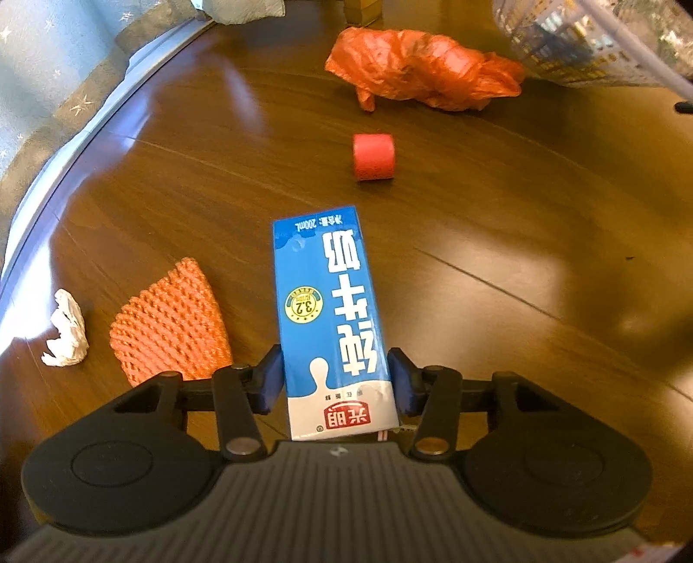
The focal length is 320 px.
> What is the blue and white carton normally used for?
It is normally used to hold a drink, such as milk.
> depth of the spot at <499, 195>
8.2 in
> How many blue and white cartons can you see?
There is one blue and white carton.
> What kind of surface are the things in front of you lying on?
A shiny brown wooden floor
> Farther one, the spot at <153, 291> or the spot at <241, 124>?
the spot at <241, 124>
